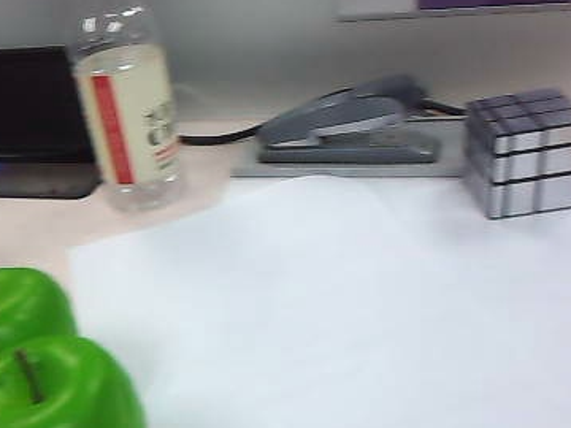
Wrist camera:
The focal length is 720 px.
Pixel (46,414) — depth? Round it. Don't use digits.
twenty-six centimetres
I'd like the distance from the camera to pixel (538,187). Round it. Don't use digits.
forty-six centimetres
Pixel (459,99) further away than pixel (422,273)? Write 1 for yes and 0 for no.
1
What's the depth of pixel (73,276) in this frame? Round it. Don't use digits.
forty-seven centimetres
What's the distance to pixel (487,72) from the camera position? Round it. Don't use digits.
fifty-nine centimetres
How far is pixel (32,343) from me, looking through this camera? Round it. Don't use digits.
twenty-nine centimetres
